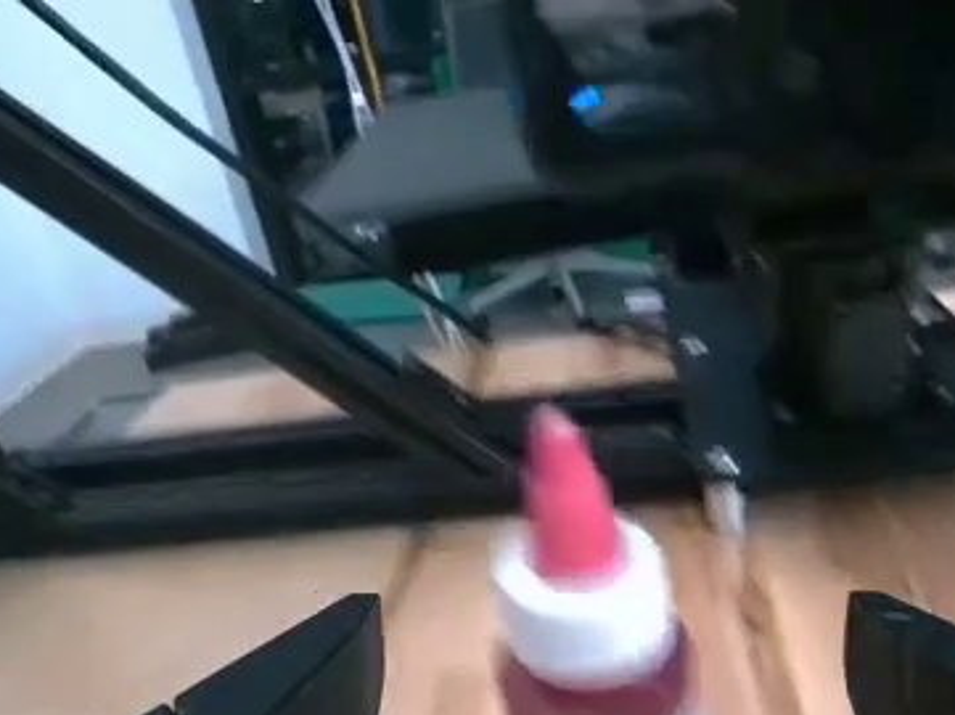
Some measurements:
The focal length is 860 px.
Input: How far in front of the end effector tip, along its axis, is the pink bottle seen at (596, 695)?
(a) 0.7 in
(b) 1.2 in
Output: a
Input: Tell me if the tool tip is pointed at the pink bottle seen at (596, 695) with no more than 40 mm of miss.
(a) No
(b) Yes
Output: b
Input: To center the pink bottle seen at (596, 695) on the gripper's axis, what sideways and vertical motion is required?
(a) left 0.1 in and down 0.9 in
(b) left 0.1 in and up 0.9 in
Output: a
